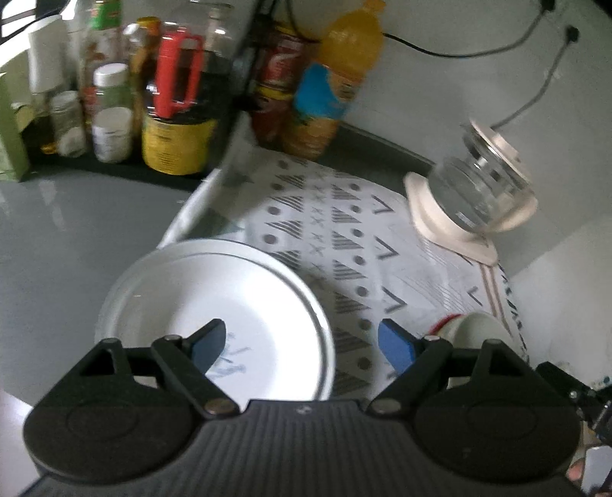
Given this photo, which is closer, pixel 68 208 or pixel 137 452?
pixel 137 452

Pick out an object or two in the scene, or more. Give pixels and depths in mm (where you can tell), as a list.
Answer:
- plate [214,313]
- jars [111,114]: 274 mm

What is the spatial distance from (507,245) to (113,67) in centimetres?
113.4

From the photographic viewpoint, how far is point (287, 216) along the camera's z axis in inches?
15.01

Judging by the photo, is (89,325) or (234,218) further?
(234,218)

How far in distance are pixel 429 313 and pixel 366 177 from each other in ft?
0.866

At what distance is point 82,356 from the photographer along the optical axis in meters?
0.206

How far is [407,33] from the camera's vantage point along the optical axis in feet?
1.084

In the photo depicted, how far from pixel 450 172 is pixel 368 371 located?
1.116ft

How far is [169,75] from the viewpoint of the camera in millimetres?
221

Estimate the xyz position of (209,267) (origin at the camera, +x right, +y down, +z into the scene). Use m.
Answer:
(-0.094, 0.012, 0.279)

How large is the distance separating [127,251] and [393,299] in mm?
342

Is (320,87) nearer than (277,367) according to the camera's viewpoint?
No

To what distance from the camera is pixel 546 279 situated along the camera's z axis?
82.8 cm

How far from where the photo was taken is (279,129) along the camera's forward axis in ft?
1.454

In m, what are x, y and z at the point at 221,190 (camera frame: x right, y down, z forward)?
(-0.109, -0.087, 0.367)

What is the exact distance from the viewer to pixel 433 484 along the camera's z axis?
3.4 centimetres

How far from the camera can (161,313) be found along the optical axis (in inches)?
9.90
